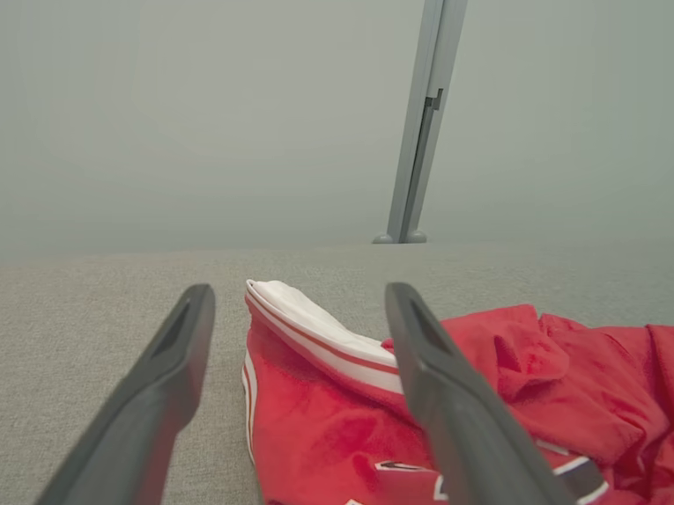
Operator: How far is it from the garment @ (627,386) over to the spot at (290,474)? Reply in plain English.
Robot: The straight-line distance between the garment @ (627,386) and the spot at (290,474) is 20.4 cm.
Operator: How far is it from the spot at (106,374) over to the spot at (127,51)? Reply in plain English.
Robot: The straight-line distance between the spot at (106,374) and the spot at (127,51) is 51.2 cm.
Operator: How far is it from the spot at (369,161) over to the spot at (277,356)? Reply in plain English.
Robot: The straight-line distance between the spot at (369,161) and the spot at (277,356) is 56.0 cm.
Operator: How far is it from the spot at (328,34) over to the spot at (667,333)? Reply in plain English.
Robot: The straight-line distance between the spot at (328,34) and the spot at (667,333) is 57.4 cm.
